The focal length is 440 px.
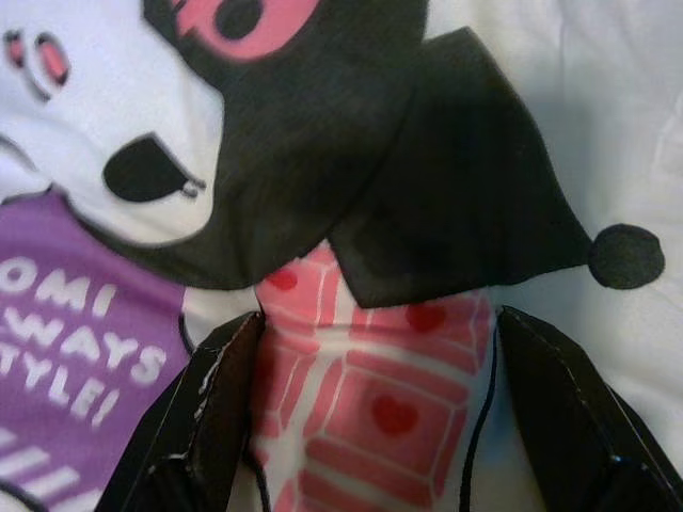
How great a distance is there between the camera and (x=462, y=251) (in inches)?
3.98

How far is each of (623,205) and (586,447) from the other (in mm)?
62

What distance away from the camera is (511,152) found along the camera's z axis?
9.9 cm

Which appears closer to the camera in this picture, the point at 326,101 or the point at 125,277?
the point at 326,101

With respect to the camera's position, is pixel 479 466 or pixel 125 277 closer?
pixel 479 466

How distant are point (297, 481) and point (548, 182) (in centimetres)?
8.7

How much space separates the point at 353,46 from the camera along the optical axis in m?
0.10

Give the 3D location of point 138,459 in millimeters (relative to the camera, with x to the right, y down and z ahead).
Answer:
(-33, 32, 69)

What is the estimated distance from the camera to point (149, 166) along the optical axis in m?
0.12

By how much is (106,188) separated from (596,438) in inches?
5.15

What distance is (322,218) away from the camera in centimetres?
10.4

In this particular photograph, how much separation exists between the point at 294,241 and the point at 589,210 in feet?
0.24

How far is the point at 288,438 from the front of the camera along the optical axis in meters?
0.10

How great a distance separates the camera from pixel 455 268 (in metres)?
0.10

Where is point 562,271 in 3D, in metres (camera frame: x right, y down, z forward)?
(0.052, 0.004, 0.103)

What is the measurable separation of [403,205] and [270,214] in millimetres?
32

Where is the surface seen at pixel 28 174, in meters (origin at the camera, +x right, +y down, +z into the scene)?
(-0.092, -0.024, 0.126)

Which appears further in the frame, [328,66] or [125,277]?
[125,277]

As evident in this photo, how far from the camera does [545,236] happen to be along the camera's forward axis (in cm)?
10.1

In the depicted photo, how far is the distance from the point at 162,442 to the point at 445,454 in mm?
56

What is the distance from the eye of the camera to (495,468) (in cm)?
9.3
